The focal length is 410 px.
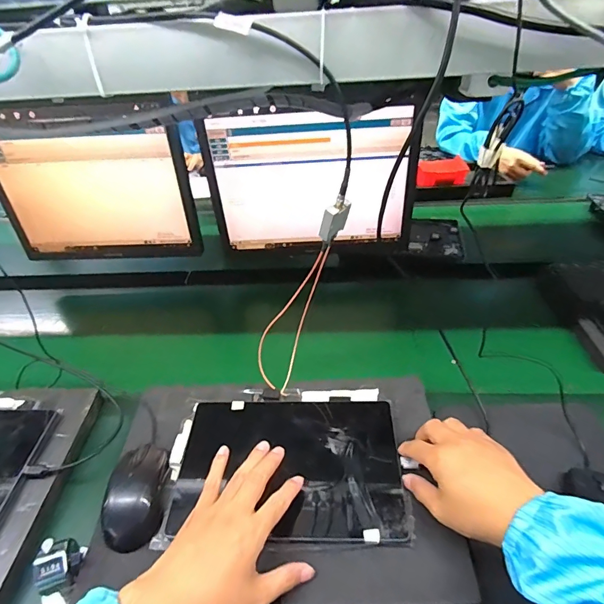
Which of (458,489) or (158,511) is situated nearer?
(458,489)

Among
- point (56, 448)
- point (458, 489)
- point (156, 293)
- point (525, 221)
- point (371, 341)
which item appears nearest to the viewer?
point (458, 489)

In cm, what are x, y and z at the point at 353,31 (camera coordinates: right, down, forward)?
(4.1, -21.5, 32.4)

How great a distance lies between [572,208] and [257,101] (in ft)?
3.116

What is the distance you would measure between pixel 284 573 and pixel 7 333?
731 mm

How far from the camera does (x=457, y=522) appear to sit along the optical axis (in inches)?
14.21

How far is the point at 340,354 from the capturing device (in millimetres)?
670

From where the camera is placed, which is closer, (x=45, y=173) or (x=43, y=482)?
(x=43, y=482)

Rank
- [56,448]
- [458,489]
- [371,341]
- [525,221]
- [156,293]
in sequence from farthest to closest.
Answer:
[525,221] > [156,293] > [371,341] > [56,448] > [458,489]

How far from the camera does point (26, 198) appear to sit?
2.523 ft

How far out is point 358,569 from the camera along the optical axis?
1.294 ft

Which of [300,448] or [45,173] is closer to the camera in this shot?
[300,448]

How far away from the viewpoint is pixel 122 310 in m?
0.859

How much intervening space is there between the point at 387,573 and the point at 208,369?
0.423 metres

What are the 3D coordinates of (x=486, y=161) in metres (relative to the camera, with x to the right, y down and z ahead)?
(0.157, -0.119, 0.347)

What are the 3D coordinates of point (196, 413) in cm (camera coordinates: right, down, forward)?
(-13.7, 14.6, 53.3)

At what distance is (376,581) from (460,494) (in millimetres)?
119

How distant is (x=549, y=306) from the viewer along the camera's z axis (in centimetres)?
74.8

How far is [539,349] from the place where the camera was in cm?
63.9

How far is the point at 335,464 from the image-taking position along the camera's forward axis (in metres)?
0.466

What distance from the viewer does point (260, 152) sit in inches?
27.46

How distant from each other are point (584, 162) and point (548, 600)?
1.403 meters

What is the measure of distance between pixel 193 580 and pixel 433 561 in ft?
0.745
